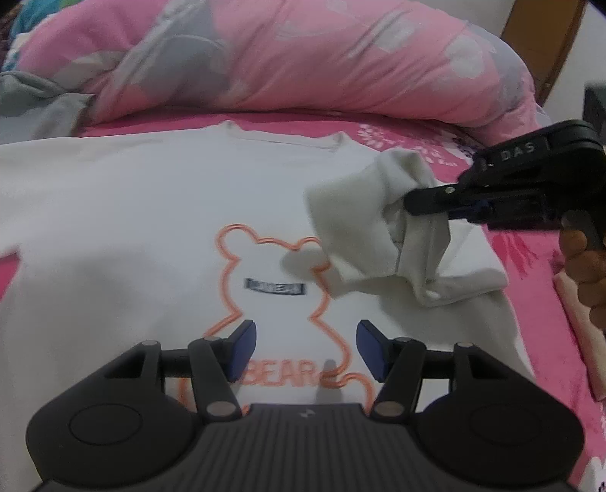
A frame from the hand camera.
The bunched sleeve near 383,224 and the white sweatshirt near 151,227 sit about 198 mm from each other.
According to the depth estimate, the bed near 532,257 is 367 mm from the camera.
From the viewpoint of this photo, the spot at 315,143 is 385 mm away.
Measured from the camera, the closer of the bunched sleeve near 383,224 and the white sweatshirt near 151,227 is the bunched sleeve.
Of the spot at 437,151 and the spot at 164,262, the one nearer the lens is the spot at 164,262.
